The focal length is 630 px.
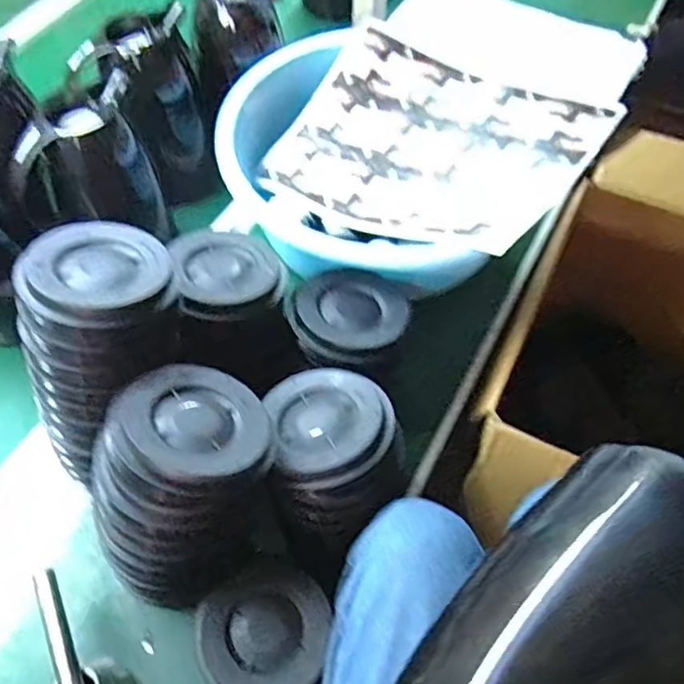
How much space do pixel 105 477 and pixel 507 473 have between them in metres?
0.390

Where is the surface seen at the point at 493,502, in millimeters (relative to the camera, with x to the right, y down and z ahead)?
(154, 166, 640)

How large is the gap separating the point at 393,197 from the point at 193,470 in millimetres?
416

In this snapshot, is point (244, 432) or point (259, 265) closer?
point (244, 432)

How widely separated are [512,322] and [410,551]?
0.381 m

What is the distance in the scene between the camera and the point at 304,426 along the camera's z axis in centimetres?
52.2

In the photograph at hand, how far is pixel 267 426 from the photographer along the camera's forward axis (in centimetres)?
47.8

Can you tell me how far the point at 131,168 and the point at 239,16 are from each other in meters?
0.240

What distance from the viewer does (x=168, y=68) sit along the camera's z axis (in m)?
0.736

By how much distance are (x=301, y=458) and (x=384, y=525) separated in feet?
0.275

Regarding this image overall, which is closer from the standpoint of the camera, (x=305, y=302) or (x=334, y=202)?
(x=305, y=302)

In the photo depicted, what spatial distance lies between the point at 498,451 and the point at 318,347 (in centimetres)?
21.1

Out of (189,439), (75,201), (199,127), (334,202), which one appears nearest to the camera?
(189,439)

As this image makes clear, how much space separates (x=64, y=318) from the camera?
0.463 m

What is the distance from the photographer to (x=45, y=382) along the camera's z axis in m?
0.501

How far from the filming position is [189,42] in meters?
0.784

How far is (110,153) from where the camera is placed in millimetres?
655

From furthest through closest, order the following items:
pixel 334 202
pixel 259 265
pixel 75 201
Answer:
pixel 334 202
pixel 75 201
pixel 259 265

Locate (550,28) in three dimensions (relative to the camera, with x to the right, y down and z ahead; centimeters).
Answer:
(35.0, -52.7, 112.4)

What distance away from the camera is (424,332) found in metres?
0.686

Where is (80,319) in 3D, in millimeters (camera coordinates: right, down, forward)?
(-198, -16, 465)

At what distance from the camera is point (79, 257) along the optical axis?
19.27 inches

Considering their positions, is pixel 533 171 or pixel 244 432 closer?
pixel 244 432
